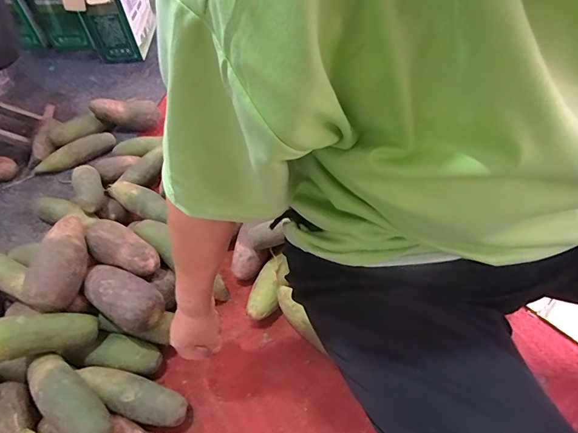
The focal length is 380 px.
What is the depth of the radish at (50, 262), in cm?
62.1
